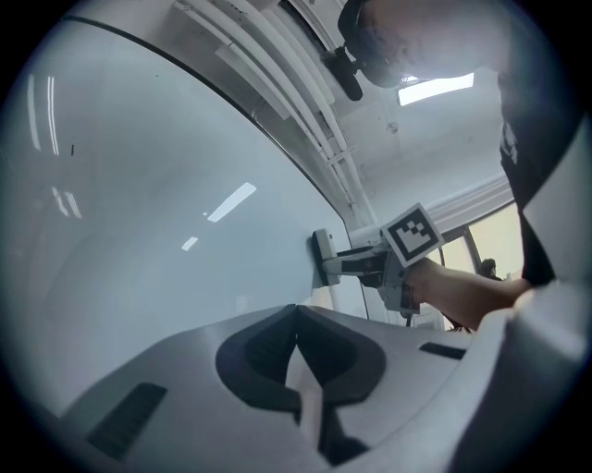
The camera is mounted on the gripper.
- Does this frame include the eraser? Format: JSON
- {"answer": true}
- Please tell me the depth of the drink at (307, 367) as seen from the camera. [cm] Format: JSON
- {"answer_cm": null}
